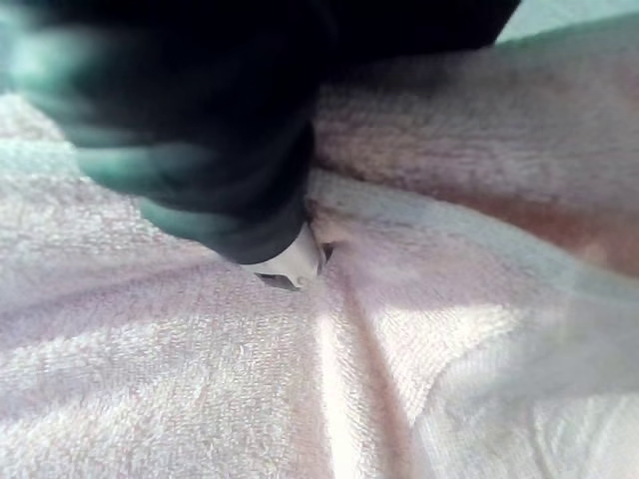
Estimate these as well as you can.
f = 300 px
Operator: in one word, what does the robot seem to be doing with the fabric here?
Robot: grasping
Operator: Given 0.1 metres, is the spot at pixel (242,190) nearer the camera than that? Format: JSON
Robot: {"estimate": true}
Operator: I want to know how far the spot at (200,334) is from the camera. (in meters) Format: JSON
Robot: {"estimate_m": 0.104}
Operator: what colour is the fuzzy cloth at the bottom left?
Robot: it's a pale pinkish white.
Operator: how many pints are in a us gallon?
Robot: there are 8 pints in a us gallon.
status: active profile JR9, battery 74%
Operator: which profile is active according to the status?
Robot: profile JR9
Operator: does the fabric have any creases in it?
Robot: yes, there are creases running through it.
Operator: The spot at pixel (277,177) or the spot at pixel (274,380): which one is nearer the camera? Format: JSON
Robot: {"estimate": "spot at pixel (277,177)"}
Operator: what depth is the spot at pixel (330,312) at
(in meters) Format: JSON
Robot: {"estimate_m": 0.111}
